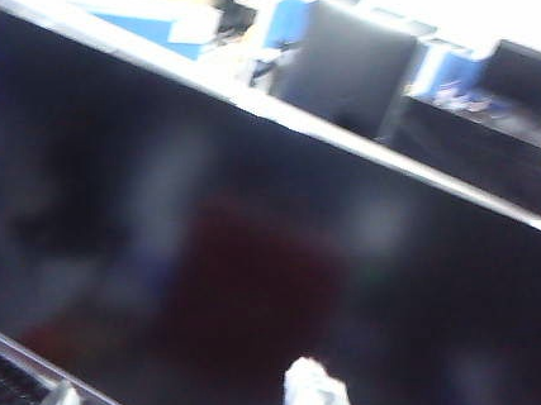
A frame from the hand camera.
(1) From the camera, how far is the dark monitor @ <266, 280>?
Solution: 53.2 centimetres
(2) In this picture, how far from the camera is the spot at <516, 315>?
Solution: 48.3 centimetres
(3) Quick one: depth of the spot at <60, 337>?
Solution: 61.6 centimetres
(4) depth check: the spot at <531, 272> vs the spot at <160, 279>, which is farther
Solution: The spot at <160, 279>
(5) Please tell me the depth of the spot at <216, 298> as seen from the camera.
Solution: 55.2 centimetres
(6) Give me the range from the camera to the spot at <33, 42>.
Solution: 53.3 centimetres
